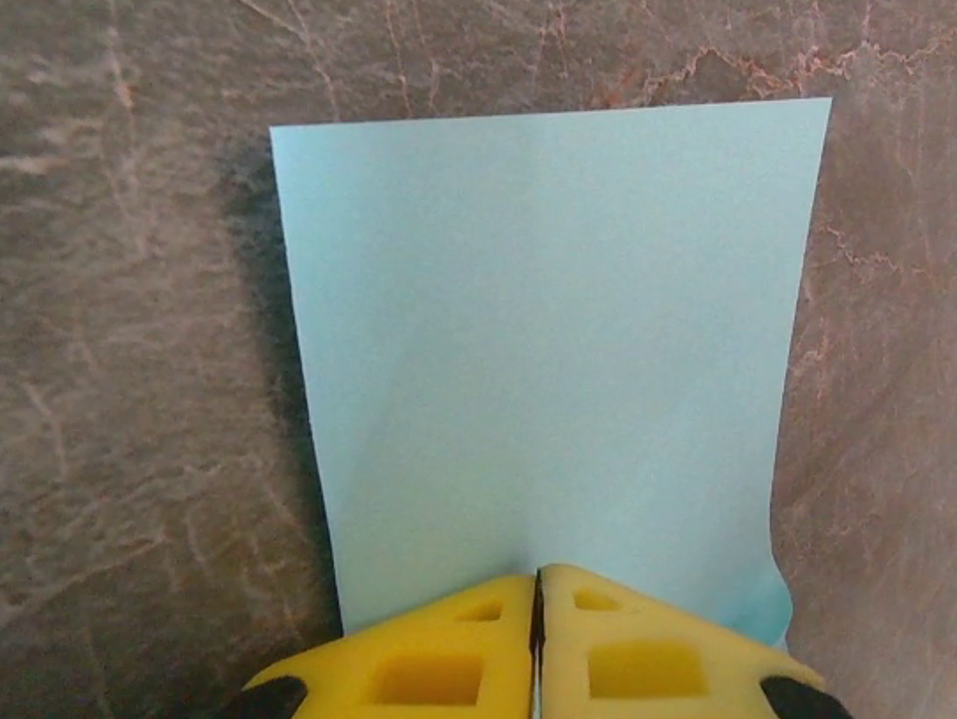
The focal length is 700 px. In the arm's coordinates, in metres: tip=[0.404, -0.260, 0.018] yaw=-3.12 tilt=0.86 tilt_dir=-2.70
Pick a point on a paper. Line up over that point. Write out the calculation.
Paper: at (544, 301)
Where the gripper would land: (514, 593)
Offset right in the image: about 0.006 m
Offset up in the image: about 0.040 m
Image right, in the arm's axes = (cos(yaw), sin(yaw)) = (cos(-3.12), sin(-3.12)) = (-1.000, -0.022)
Image up, in the arm's axes = (-sin(yaw), cos(yaw)) = (0.022, -1.000)
Move = offset right * image right + offset up * image up = 0.006 * (-1.000, -0.022) + 0.040 * (0.022, -1.000) = (-0.005, -0.040) m
Target = tip + move = (0.404, -0.260) + (-0.005, -0.040) = (0.399, -0.300) m
Distance to move = sqrt((-0.005)^2 + (-0.040)^2) = 0.040 m
Lined up to begin with (within 0.02 m)? 0.040 >= 0.02, so no
